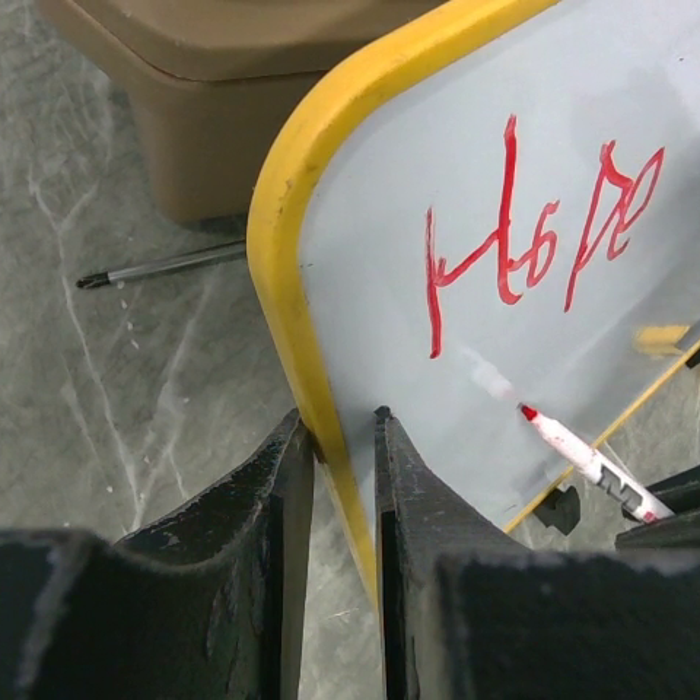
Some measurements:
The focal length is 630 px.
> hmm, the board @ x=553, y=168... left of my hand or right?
right
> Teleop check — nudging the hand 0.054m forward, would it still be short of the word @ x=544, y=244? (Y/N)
N
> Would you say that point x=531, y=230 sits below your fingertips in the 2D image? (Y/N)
N
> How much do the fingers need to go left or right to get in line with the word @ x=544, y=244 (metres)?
right 0.045
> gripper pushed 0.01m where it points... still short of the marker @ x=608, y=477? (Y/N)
Y
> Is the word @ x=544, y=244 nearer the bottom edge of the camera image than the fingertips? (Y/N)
N
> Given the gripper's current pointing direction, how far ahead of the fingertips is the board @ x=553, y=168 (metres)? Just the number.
0.030
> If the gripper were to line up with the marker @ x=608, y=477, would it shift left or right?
right
